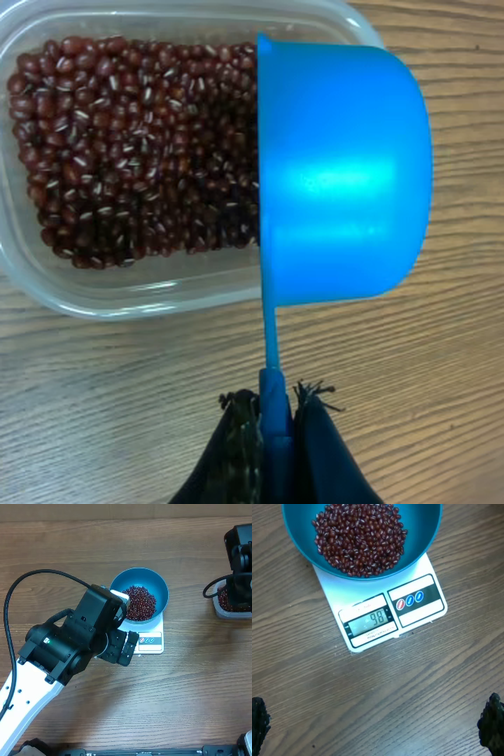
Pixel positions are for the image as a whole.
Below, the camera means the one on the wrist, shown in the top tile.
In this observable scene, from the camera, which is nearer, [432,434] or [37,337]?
[37,337]

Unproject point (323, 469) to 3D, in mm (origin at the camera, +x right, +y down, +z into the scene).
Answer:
(10, 30, 61)

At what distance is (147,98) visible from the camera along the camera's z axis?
0.191m

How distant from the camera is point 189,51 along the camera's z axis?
0.641ft

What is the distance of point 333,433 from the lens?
7.2 cm

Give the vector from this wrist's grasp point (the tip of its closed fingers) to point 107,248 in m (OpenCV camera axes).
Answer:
(-0.067, -0.036, 0.099)

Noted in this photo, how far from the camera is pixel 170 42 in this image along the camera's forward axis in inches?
7.57

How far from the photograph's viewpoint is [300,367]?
0.292 m

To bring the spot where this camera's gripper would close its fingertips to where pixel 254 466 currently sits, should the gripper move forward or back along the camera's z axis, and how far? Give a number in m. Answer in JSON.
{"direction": "back", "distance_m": 0.032}

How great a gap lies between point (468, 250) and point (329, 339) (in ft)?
0.406

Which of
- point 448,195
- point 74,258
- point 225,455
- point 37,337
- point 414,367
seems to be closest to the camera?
point 225,455

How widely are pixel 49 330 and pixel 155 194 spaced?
95 millimetres

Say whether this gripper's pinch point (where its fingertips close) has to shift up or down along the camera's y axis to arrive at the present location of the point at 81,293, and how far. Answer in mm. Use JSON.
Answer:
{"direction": "up", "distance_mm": 19}

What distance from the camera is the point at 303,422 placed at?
0.248 ft

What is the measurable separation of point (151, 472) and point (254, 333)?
101 mm

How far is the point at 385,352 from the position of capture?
31.4 centimetres

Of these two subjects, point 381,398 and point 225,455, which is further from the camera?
point 381,398

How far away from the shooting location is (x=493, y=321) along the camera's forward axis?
34.4 centimetres

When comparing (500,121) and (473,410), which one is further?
(473,410)

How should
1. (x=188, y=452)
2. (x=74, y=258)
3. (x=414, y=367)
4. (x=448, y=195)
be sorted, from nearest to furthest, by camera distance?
(x=74, y=258), (x=188, y=452), (x=448, y=195), (x=414, y=367)

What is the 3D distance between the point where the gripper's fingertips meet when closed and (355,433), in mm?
254

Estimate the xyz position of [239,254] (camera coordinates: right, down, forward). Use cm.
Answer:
(-0.5, 0.1, 23.2)

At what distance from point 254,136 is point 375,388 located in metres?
0.205

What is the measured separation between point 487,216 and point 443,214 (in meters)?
0.043

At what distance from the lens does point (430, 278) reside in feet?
1.026

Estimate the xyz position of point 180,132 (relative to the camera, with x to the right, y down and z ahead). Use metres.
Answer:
(-0.031, -0.052, 0.201)

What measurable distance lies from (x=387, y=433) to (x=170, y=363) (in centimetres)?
17.8
